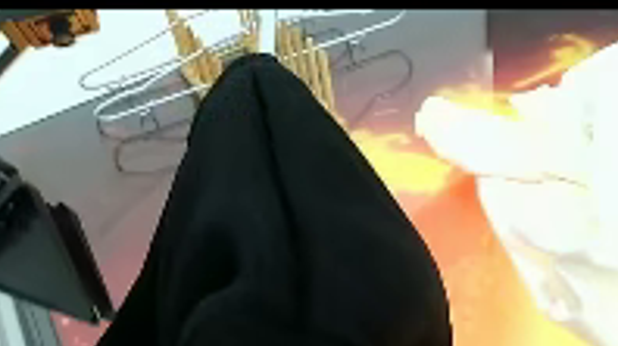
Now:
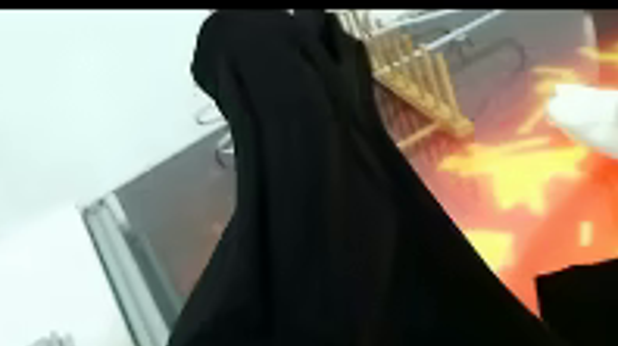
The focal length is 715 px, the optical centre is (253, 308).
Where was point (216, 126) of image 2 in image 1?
[101, 92]
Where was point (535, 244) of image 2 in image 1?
hidden
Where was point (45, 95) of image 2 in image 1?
out of view
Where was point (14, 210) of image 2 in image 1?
out of view
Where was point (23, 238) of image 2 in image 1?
out of view
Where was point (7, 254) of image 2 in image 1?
out of view
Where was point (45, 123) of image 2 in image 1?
out of view
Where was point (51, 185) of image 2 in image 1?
out of view
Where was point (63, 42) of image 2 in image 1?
out of view
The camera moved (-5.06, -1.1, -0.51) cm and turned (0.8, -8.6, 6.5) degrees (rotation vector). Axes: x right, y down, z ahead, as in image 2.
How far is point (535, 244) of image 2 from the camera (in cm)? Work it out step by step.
In image 1: hidden, so can't triangulate
Estimated depth: about 68.2 cm
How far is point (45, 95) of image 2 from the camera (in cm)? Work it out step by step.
In image 1: out of view, so can't triangulate
Estimated depth: about 109.5 cm
